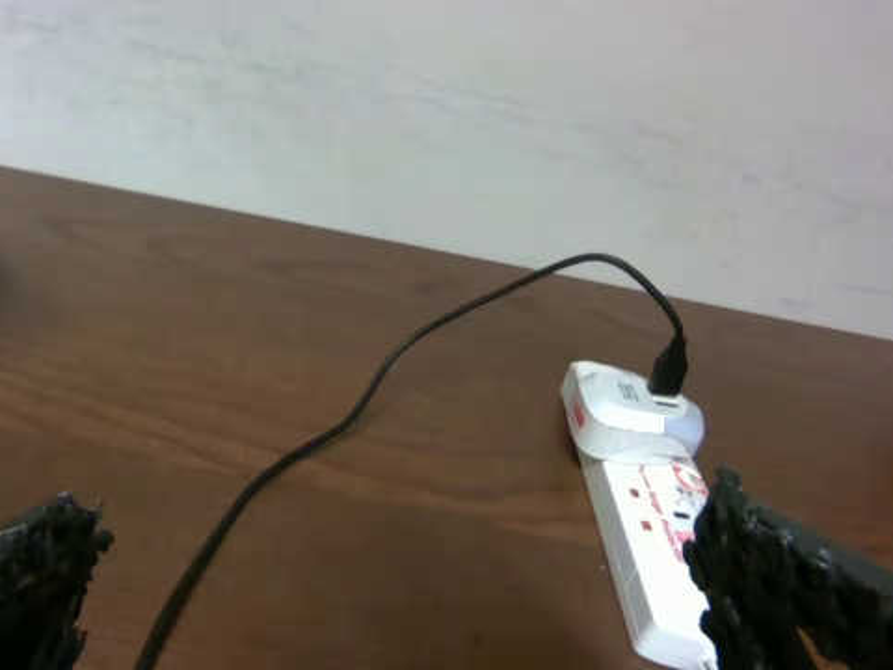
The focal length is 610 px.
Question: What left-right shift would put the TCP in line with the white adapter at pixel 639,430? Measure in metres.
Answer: 0.140 right

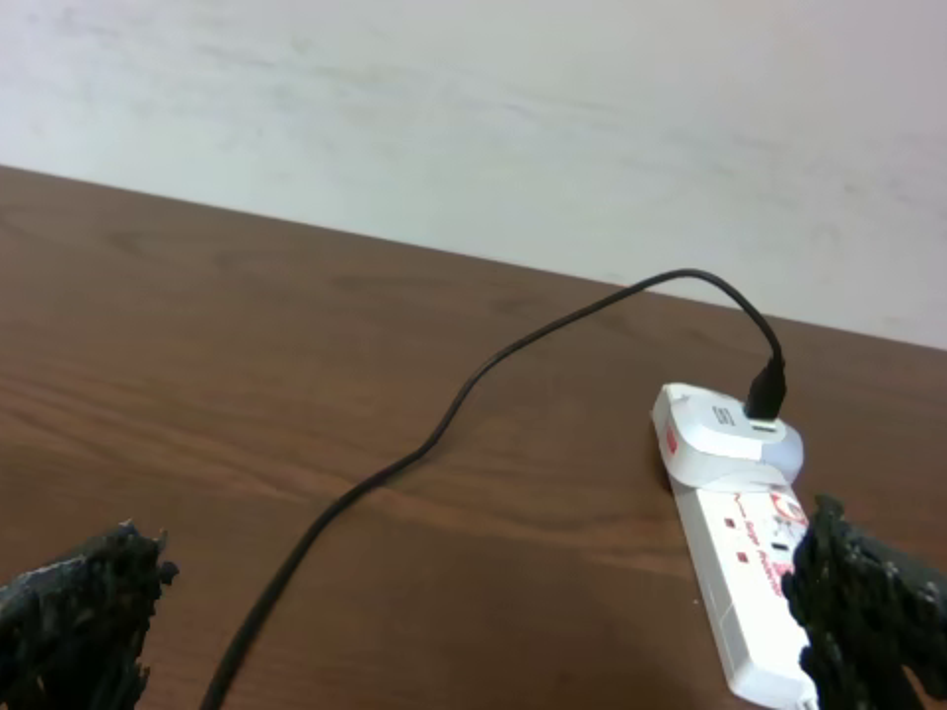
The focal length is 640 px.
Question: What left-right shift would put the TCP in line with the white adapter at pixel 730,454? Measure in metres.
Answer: 0.138 right

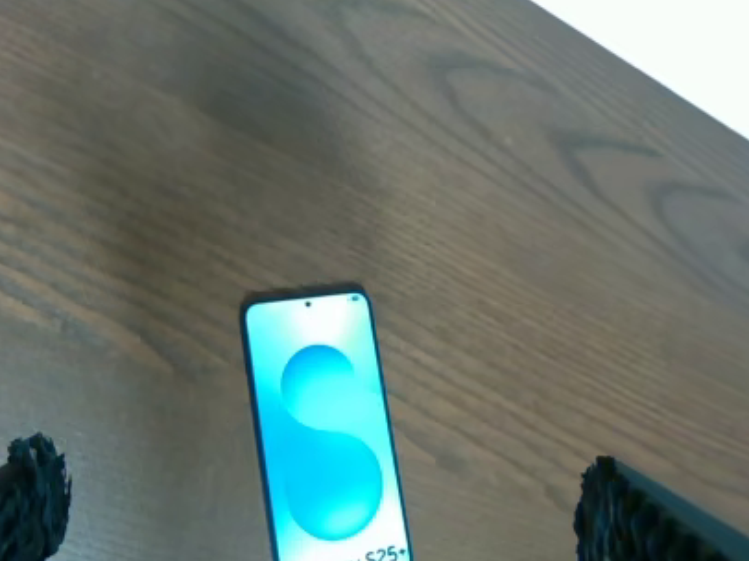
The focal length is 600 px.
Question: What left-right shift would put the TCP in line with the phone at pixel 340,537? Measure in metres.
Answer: 0.010 right

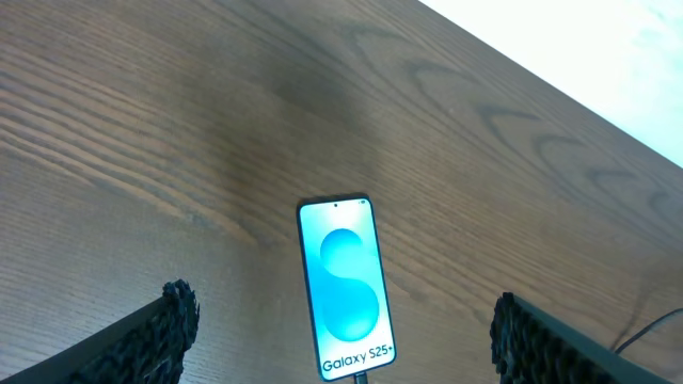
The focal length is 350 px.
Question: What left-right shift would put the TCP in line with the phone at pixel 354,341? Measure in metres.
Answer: 0.010 right

